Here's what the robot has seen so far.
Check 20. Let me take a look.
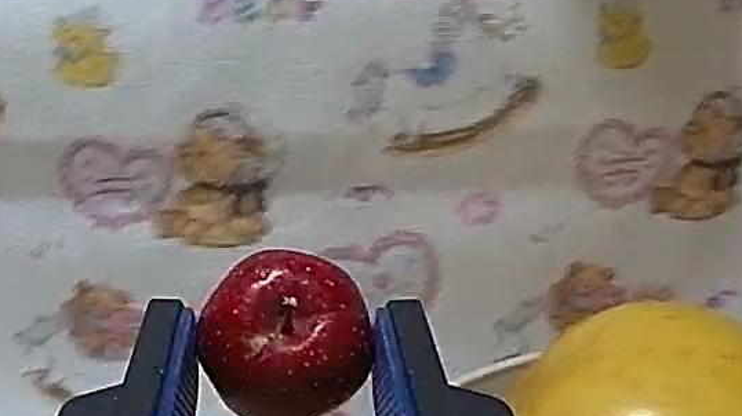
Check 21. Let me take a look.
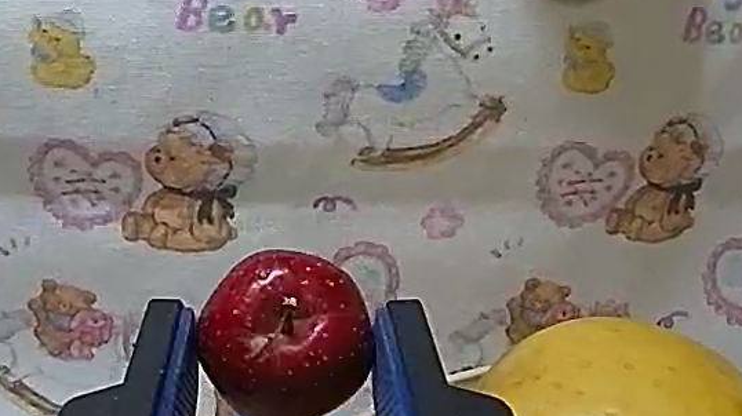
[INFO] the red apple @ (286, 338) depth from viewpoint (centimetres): 11.5
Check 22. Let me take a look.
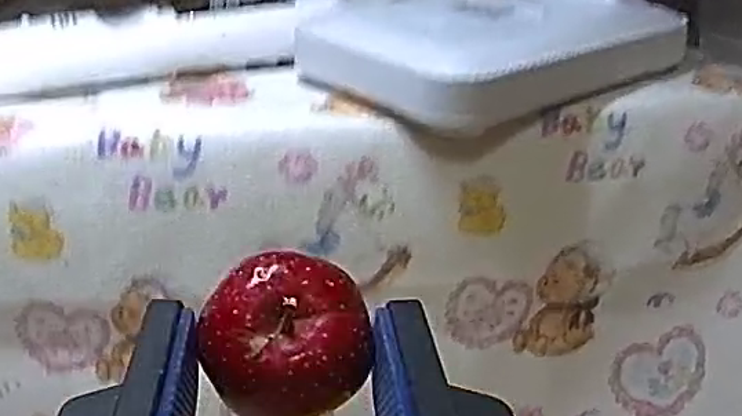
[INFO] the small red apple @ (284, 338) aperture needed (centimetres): 2.5
